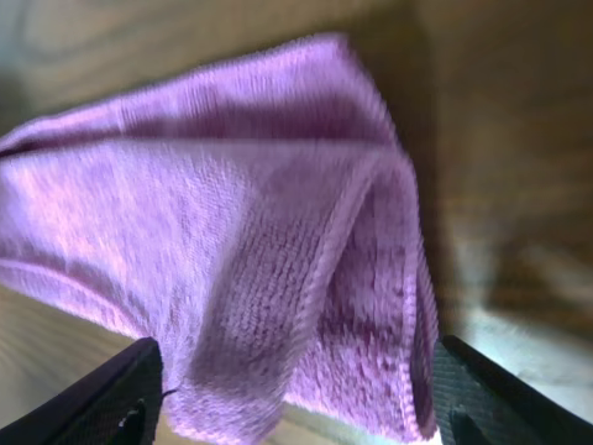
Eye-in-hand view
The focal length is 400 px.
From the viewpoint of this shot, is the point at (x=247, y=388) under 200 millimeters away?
yes
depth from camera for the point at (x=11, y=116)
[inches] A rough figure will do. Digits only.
11
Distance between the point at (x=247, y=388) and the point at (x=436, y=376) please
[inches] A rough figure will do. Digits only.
2
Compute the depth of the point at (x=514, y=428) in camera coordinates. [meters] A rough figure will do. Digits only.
0.06
